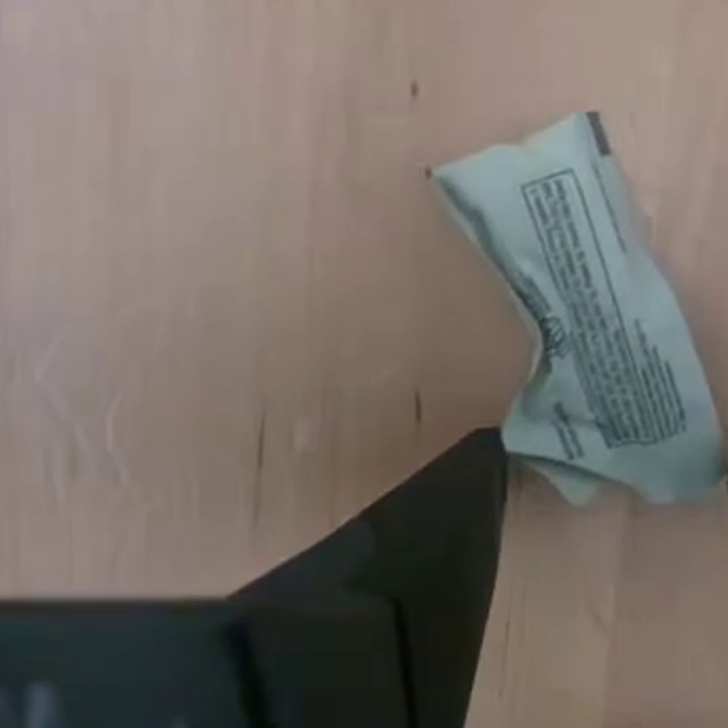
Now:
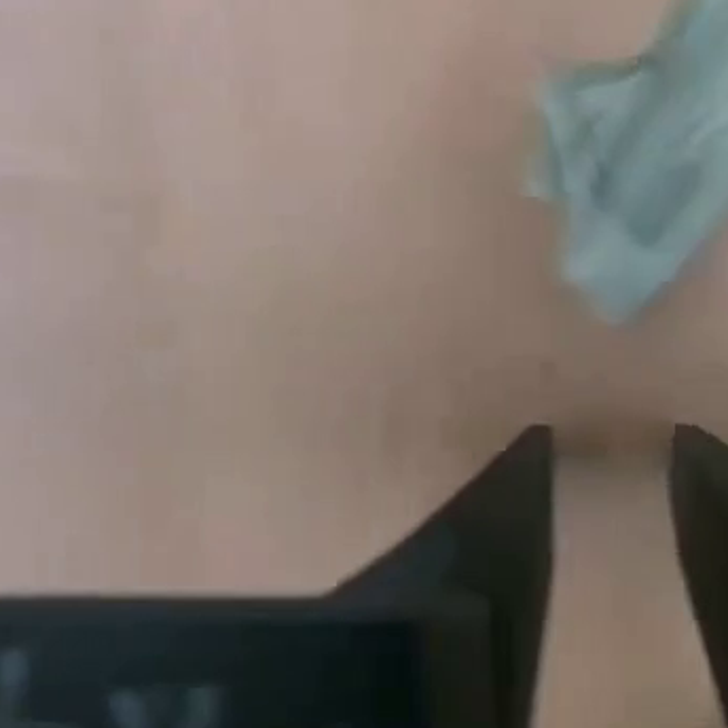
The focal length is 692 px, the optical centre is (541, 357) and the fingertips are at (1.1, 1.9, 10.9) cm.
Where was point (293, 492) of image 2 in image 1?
[134, 527]
